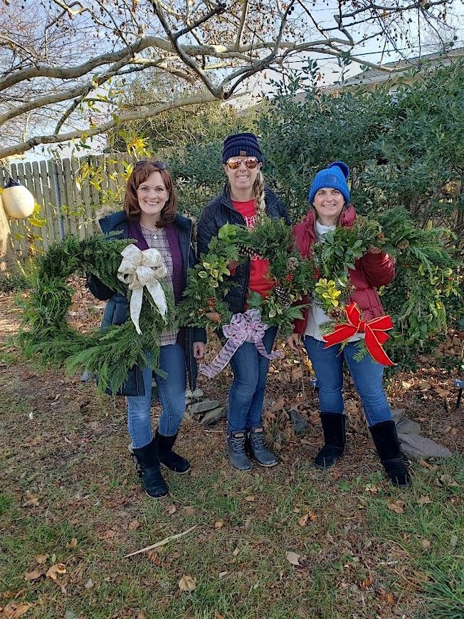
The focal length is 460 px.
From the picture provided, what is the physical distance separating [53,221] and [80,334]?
27.0 feet

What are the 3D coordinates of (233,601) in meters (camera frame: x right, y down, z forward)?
(0.01, 1.50, 2.36)

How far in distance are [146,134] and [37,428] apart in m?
7.91

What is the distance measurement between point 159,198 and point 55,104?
26.4ft

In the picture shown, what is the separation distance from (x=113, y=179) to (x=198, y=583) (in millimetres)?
5073

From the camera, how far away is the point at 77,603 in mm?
2398

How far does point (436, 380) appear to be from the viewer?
4.50m

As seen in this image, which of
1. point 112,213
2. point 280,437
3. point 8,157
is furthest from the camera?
point 8,157

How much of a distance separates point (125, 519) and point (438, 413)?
270 cm

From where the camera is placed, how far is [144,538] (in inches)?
111

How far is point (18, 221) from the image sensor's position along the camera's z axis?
10.2 m

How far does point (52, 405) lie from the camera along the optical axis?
4.59 m

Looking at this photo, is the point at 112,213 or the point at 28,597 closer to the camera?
the point at 28,597

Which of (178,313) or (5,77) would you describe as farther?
(5,77)

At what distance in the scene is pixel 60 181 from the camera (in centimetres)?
998

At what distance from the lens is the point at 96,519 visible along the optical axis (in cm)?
299

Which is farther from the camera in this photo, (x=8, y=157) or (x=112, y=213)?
(x=8, y=157)

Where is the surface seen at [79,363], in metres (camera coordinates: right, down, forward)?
(-0.87, 0.31, 2.62)

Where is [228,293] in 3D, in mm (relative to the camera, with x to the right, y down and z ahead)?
(-21, -105, 3012)

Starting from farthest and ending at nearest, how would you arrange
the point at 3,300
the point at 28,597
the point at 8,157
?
the point at 8,157 → the point at 3,300 → the point at 28,597

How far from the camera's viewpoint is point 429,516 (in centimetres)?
280

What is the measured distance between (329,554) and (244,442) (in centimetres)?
102

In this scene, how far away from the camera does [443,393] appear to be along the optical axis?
4.21 meters
